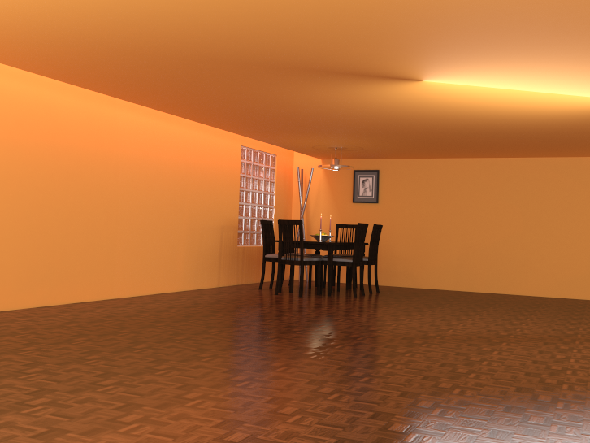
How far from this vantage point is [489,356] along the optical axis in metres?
4.25

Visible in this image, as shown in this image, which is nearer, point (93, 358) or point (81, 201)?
point (93, 358)

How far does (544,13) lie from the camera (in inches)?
131

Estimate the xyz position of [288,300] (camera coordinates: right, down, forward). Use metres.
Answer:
(-0.06, 0.78, 7.15)

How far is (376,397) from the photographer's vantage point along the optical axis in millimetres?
3035

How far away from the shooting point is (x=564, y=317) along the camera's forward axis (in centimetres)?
667

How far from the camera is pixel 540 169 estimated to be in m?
9.09

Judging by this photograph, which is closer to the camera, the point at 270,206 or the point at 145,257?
the point at 145,257

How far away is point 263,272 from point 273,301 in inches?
51.0

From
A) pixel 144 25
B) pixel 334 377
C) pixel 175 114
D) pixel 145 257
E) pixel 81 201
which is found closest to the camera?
pixel 334 377

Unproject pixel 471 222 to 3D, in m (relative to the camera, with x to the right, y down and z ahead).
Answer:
(2.26, 0.01, 9.40)

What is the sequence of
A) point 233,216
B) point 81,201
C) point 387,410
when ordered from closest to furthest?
1. point 387,410
2. point 81,201
3. point 233,216

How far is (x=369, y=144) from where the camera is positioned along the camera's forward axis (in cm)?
832

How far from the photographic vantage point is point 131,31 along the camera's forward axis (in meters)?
3.79

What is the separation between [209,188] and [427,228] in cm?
312

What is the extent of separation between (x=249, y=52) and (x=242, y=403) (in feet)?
7.16

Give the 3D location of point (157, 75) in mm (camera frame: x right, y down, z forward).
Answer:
(-947, -1006, 4878)

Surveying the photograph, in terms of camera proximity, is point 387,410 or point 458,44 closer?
point 387,410

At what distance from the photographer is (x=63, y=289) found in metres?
5.92

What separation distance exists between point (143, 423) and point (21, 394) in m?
0.63

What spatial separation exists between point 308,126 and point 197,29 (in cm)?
340

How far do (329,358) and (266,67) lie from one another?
1.87 metres

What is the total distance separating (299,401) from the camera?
2893 mm
